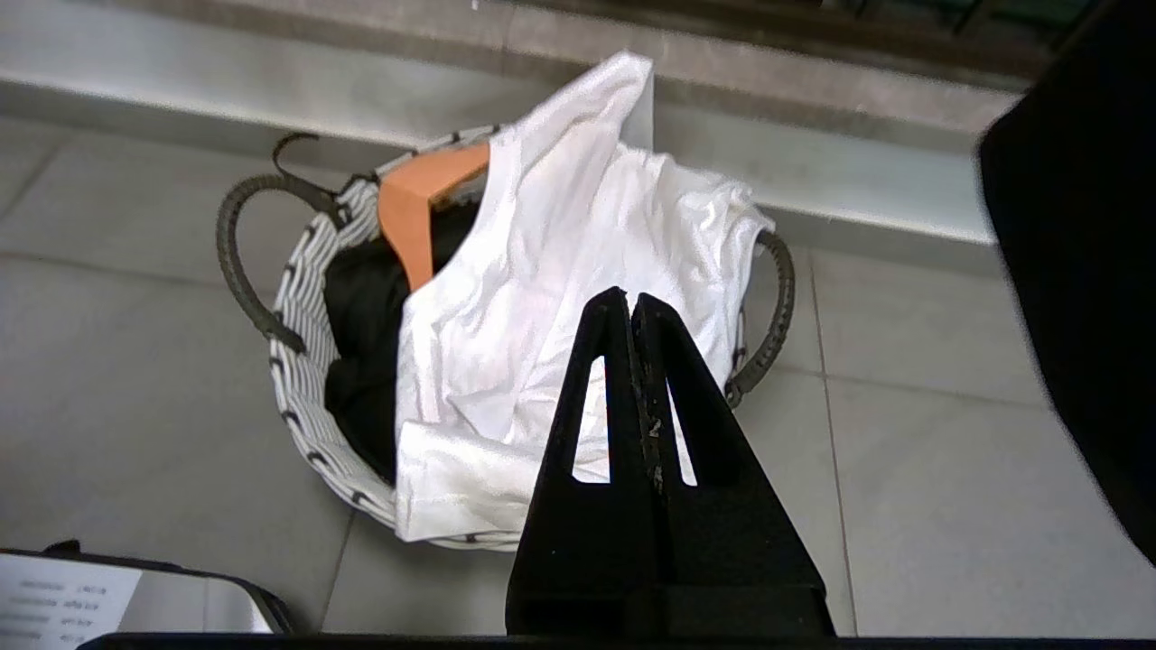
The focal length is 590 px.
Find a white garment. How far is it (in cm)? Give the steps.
Pixel: (600, 218)
Edges: (396, 413), (722, 177)
Apparent size = sqrt((722 - 396)**2 + (413 - 177)**2) = 402 px
True size ~ 31.1 cm
Distance = focal length * true size / apparent size = 590 * 31.1 / 402 = 45.6 cm
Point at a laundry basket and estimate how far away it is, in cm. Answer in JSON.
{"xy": [343, 227], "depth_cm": 48.3}
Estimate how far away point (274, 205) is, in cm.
86.3
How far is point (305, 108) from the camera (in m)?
0.822
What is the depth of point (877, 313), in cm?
88.4
